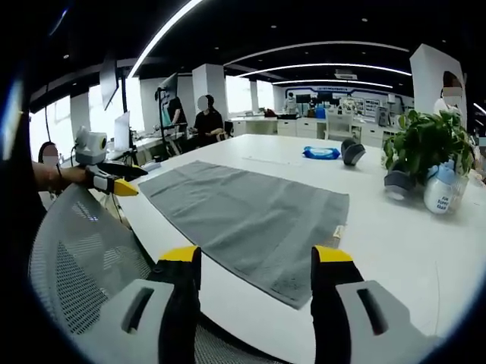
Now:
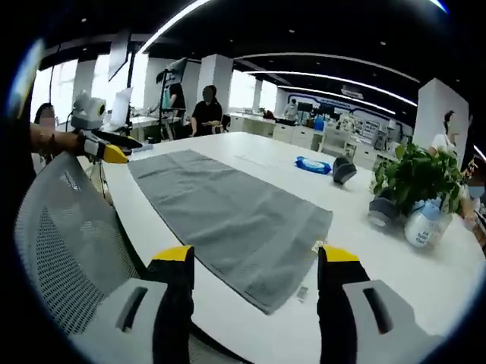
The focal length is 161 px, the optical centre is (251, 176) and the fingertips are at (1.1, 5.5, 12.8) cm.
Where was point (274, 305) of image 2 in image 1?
[302, 299]
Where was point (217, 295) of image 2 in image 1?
[242, 296]
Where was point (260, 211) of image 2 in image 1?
[275, 206]
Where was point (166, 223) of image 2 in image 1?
[184, 234]
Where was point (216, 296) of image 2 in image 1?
[240, 297]
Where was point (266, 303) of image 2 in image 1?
[293, 298]
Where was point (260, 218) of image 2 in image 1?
[277, 213]
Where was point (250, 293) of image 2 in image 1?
[276, 289]
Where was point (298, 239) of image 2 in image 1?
[318, 227]
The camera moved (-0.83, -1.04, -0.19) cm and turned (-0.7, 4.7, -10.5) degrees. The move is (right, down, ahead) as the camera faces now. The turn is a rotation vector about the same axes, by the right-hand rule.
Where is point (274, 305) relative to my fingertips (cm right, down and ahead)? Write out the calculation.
Same point in image 1: (302, 299)
Lens distortion: too large to triangulate
Depth by eye: about 17.5 cm
Right of the camera: about 3.2 cm
Down from the camera: about 18.6 cm
Offset = (right, down, depth) - fingertips = (3.2, 18.6, 17.5) - (1.1, 5.5, 12.8) = (2.1, 13.1, 4.7) cm
If I closed now, would that point be between the fingertips? no
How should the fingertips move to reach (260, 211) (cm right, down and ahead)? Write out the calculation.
Same point in image 1: (275, 206)
Lens distortion: small
Without the rotation = (275, 206) rotated by (0.7, -4.7, 10.5) degrees = (256, 206)
Parallax in y = 206 - 211 = -5 px, too small to triangulate
Depth by eye: about 38.5 cm
Right of the camera: about 2.0 cm
Down from the camera: about 8.4 cm
Offset = (right, down, depth) - fingertips = (2.0, 8.4, 38.5) - (1.1, 5.5, 12.8) = (0.9, 2.9, 25.7) cm
If I closed now, would that point be between the fingertips? no
